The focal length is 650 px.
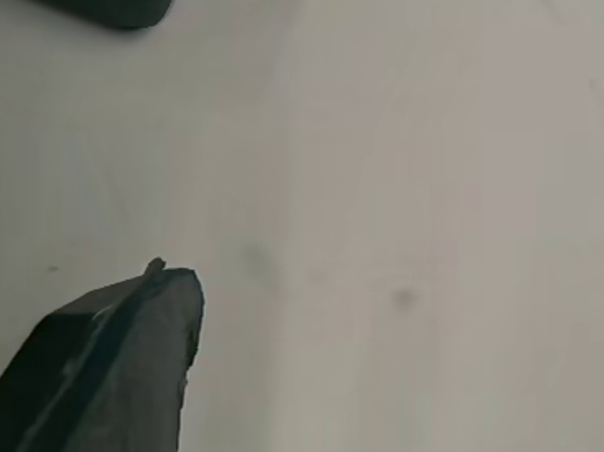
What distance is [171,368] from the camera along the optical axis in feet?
0.291

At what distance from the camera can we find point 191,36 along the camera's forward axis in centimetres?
20.4

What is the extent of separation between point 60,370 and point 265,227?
0.129m

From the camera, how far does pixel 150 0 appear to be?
0.185 metres

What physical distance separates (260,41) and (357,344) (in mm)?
103

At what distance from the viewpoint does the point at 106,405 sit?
0.066 metres

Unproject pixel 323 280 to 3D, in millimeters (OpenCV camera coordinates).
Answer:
(7, 16, 194)

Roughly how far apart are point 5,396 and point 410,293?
0.151m

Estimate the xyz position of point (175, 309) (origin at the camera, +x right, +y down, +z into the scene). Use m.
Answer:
(-0.017, 0.012, 0.092)

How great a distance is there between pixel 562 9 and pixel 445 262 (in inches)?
5.88

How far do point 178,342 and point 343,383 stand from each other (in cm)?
10.0

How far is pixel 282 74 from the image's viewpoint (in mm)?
211

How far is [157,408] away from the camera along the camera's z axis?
0.081m

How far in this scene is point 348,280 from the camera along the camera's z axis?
7.75 inches

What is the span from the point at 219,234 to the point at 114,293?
0.339ft

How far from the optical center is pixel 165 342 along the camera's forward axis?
0.087 meters

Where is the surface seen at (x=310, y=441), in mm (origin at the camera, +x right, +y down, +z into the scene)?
(2, 58, 175)

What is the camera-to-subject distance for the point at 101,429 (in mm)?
65
